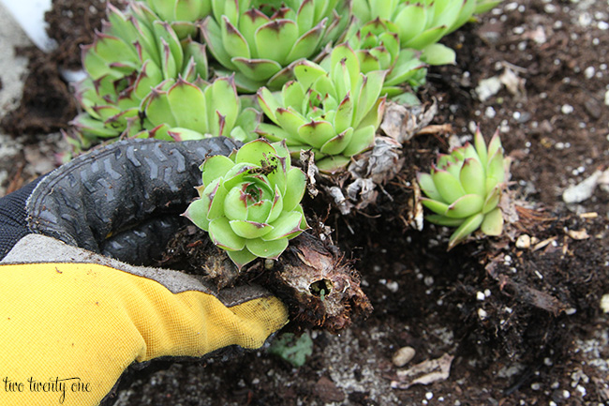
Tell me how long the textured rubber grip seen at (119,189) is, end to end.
9.4cm
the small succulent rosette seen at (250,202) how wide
4.8cm
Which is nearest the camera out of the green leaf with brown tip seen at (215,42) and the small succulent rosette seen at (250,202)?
The small succulent rosette
